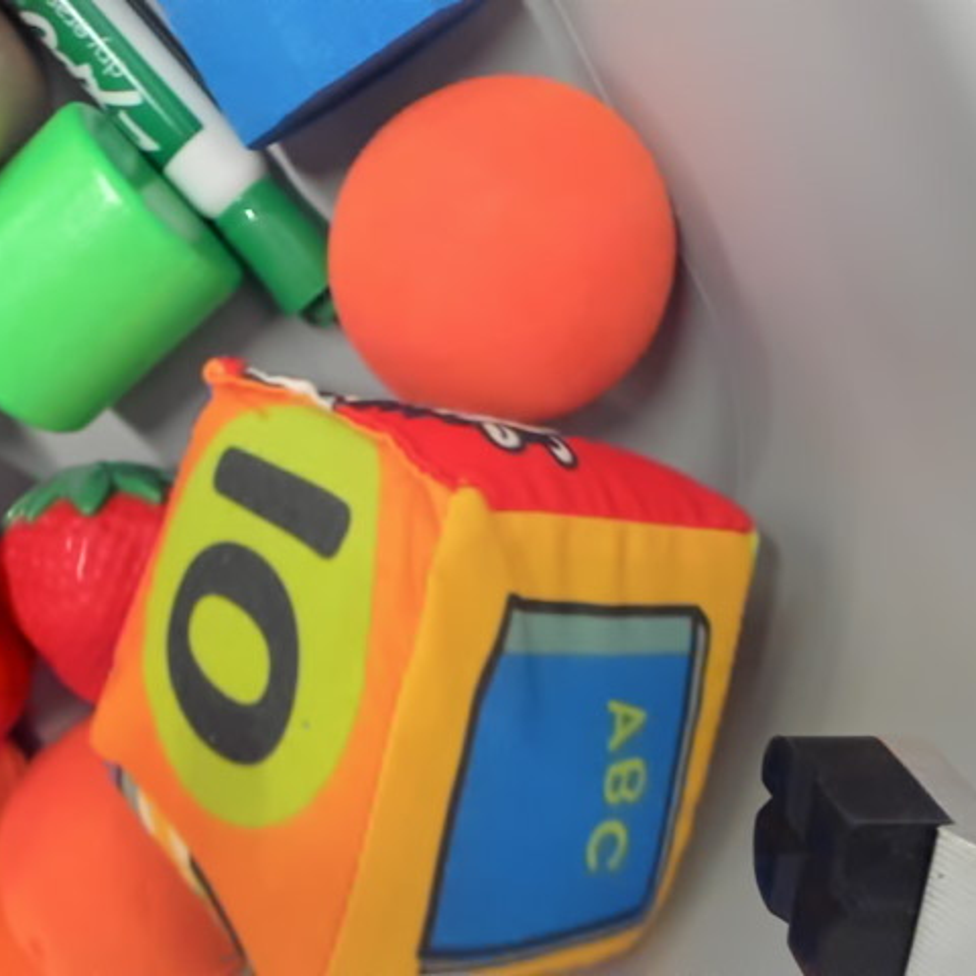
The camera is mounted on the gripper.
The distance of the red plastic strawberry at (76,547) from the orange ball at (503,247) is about 3.8 inches.
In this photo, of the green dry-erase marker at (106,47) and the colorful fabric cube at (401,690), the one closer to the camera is the colorful fabric cube.
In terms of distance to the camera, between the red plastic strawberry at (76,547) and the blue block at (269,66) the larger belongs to the red plastic strawberry.
